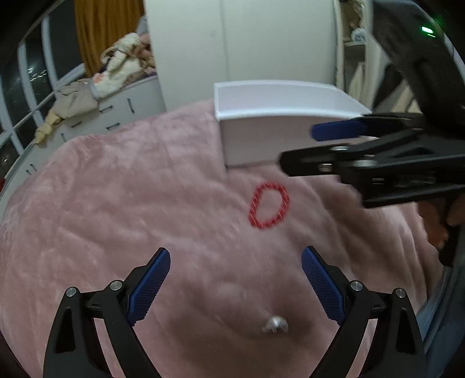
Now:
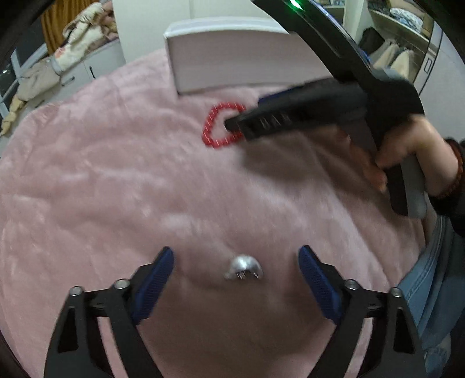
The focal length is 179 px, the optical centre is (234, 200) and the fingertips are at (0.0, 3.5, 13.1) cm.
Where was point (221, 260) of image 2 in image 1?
[260, 319]
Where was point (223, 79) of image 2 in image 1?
[268, 156]
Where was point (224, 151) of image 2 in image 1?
[267, 232]
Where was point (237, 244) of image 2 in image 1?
[273, 308]
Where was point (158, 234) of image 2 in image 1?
[214, 298]
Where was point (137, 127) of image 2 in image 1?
[190, 198]
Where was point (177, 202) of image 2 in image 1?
[229, 274]
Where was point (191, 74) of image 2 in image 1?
[239, 149]
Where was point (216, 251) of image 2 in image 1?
[257, 313]
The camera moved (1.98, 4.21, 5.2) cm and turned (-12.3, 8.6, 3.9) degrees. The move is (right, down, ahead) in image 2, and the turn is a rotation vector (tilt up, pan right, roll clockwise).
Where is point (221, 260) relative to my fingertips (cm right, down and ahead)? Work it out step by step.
Match in image 1: (260, 319)
Lens distortion: too large to triangulate
Estimated depth ≈ 13.2 cm
Right of the camera ≈ -1.0 cm
Down from the camera ≈ 4.6 cm
Offset = (right, down, depth) - fingertips = (-1.0, 4.6, 13.2) - (0.0, 3.5, 13.1) = (-1.0, 1.1, 0.1) cm
Between the fingers? maybe
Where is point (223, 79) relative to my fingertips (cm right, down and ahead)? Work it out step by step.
Match in image 1: (268, 156)
Lens distortion: too large to triangulate
Estimated depth ≈ 21.9 cm
Right of the camera ≈ -1.6 cm
Down from the camera ≈ -17.8 cm
Offset = (right, down, depth) - fingertips = (-1.6, -17.8, 21.9) - (0.0, 3.5, 13.1) = (-1.6, -21.3, 8.8) cm
Between the fingers? no
